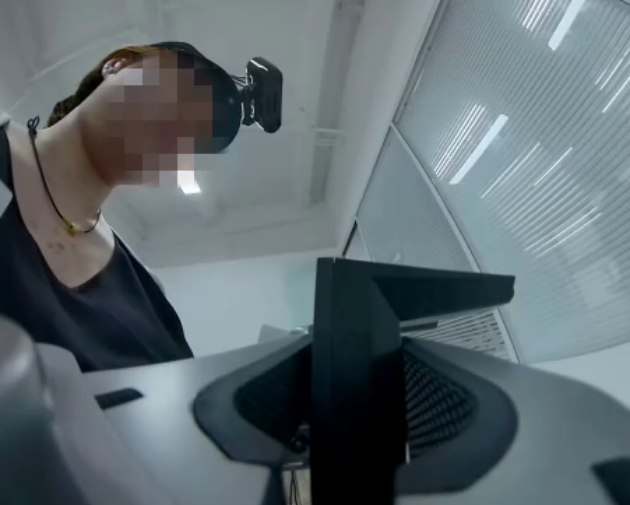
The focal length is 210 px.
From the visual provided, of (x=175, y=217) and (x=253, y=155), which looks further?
(x=175, y=217)

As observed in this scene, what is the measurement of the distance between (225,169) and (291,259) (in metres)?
1.506

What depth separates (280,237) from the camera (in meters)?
3.245

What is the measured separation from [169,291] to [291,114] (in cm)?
283.7

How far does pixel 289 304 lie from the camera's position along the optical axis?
274.7 cm

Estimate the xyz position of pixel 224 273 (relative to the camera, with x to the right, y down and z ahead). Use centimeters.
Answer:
(-128.9, 30.3, 295.9)

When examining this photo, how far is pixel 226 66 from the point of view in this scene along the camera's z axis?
1495 millimetres

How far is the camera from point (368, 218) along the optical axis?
184.8cm

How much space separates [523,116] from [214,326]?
3292 millimetres

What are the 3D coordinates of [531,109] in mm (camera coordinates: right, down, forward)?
(698, -471, 381)

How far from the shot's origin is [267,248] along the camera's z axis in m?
3.157

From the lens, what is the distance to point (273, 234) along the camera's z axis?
326.9 centimetres

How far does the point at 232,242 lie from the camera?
3.198m

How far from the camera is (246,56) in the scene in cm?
144.5

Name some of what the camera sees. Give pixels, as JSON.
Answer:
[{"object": "black fin", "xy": [352, 416]}]

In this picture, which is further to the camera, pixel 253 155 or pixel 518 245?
pixel 253 155

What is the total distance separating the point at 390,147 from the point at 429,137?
1.320ft

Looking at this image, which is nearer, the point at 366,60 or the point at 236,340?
the point at 366,60
